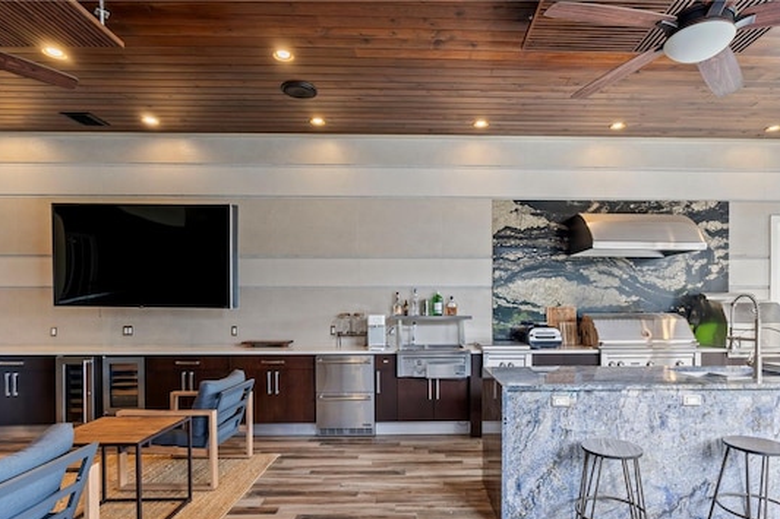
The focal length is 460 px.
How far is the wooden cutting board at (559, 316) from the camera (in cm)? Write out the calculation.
Edges: (545, 317), (576, 317)
True span ≈ 36.6 cm
Span in pixels = 576 − 545 = 31 px
Depth = focal length × true span / span in pixels = 460 × 36.6 / 31 = 543.1 cm
